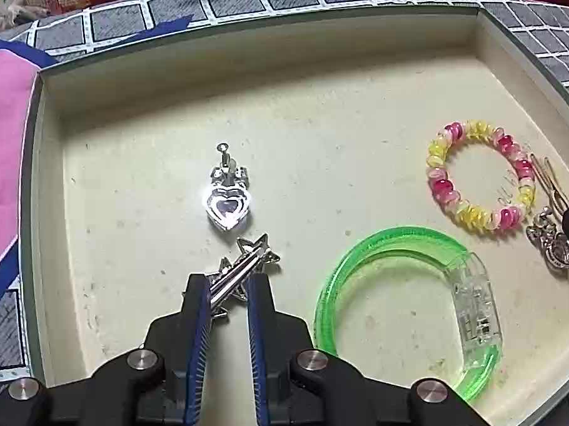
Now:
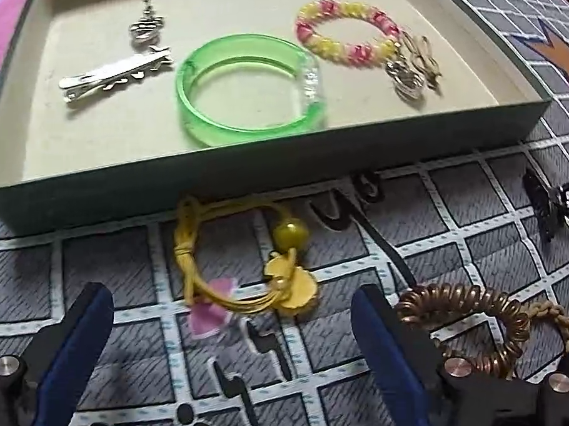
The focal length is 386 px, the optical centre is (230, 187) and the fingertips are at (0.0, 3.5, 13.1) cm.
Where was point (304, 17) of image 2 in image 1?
[439, 164]
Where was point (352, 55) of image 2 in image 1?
[499, 225]
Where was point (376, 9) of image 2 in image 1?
[502, 130]
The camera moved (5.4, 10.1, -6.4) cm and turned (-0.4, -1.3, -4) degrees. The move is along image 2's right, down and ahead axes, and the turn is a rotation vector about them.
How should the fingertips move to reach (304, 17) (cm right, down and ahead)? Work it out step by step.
In image 1: (439, 164)
Lens distortion: too large to triangulate
Depth by eye: about 22.2 cm
Right of the camera: about 4.7 cm
Down from the camera: about -10.6 cm
From the fingertips = (right, down, depth) - fingertips = (4.7, -10.6, 22.2) - (0.0, 3.5, 13.1) = (4.7, -14.1, 9.1) cm
Between the fingers? no
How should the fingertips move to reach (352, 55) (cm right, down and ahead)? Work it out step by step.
In image 1: (499, 225)
Lens distortion: too large to triangulate
Depth by eye: about 20.8 cm
Right of the camera: about 7.2 cm
Down from the camera: about -7.7 cm
From the fingertips = (right, down, depth) - fingertips = (7.2, -7.7, 20.8) - (0.0, 3.5, 13.1) = (7.2, -11.2, 7.7) cm
Between the fingers? no
